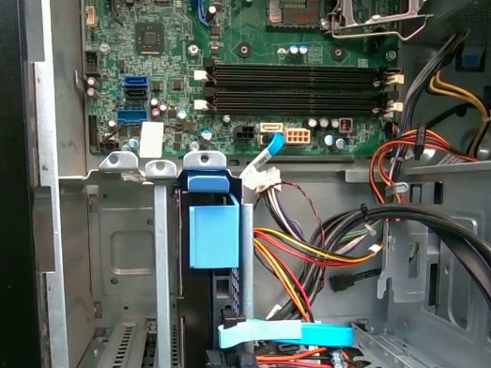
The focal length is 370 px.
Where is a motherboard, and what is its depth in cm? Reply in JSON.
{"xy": [228, 70], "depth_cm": 27.5}
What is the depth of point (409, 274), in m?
0.267
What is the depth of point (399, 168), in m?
0.286
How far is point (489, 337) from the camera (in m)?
0.211
